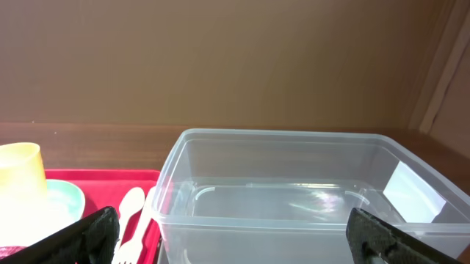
end effector lateral offset to the white spoon located at (133,201):
15 centimetres to the left.
range to the white spoon located at (133,201):
34 centimetres.
sideways offset of the yellow cup from fingertips:
26 centimetres to the left.
the yellow cup camera range:
29 centimetres.
